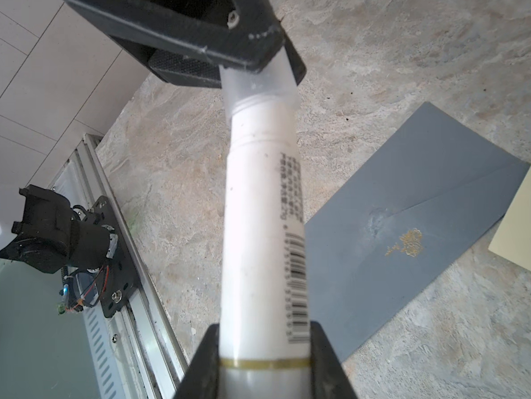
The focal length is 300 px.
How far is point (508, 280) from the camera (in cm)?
22.1
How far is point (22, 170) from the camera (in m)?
0.66
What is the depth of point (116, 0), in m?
0.11
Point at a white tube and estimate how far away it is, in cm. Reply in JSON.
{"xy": [264, 343], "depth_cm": 7.1}
